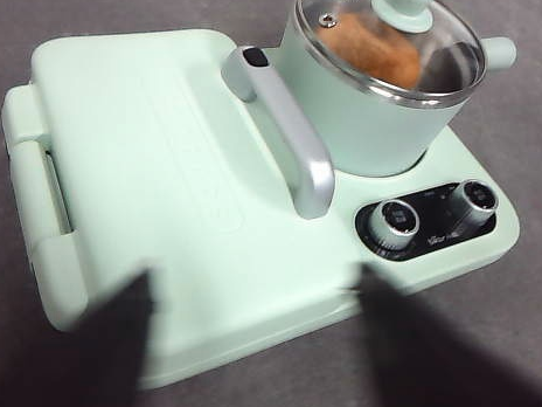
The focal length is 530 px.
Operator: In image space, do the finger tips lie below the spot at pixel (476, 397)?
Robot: Nope.
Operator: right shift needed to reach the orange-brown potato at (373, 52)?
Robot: Yep.
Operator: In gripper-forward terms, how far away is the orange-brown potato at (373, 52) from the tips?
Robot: 0.313 m or so.
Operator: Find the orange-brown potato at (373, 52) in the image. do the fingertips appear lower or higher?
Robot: The fingertips are lower in the image.
